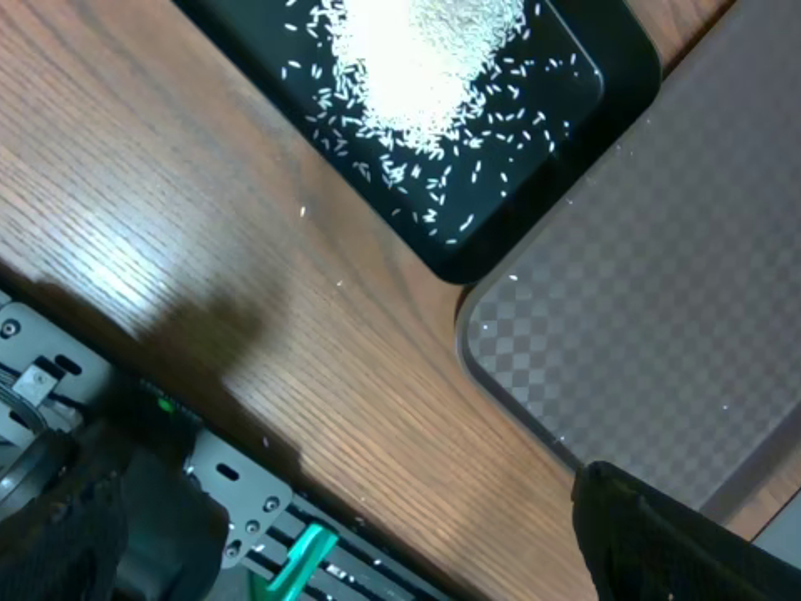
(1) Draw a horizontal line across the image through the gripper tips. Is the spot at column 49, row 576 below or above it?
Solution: In the image, the spot at column 49, row 576 is below the gripper tips.
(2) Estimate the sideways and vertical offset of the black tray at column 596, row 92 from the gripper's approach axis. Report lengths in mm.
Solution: Shift 164 mm to the right and 39 mm up.
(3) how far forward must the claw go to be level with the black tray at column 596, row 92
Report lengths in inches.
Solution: Around 12.1 in forward.
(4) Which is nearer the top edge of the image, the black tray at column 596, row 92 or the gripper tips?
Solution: The black tray at column 596, row 92 is closer to the top edge than the gripper tips.
